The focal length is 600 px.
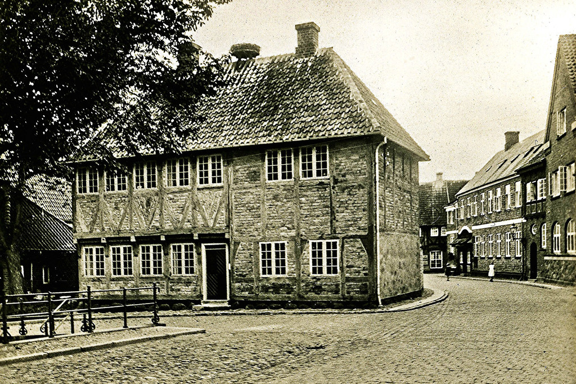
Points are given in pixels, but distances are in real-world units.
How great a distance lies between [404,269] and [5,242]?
1520 cm

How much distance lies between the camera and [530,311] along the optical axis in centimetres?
1869

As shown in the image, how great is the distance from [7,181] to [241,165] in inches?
417

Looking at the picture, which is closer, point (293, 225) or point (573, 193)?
point (573, 193)

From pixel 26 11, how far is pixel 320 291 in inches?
554

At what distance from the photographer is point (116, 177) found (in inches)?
1020

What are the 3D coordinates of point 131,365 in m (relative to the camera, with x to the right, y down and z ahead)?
(-2.81, 3.11, 10.70)

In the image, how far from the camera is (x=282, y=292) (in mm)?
22312

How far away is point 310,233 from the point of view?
22.0 metres

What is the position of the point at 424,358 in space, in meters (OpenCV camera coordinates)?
(2.50, 3.06, 10.96)

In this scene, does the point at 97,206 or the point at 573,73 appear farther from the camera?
the point at 97,206

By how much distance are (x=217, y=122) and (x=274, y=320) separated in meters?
8.98

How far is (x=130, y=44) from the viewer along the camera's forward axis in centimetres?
1354

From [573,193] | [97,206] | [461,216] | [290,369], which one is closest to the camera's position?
[573,193]

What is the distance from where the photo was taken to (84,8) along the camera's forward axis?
484 inches

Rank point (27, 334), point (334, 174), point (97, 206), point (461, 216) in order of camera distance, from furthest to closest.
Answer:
point (461, 216) → point (97, 206) → point (334, 174) → point (27, 334)

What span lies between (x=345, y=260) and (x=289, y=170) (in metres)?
3.95

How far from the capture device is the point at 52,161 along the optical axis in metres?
13.8

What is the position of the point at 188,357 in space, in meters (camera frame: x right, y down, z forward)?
(-1.94, 3.22, 11.62)

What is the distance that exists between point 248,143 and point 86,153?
26.7 feet

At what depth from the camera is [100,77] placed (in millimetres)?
13211

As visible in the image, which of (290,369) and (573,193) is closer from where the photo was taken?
(573,193)

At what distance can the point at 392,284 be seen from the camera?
22.9 m
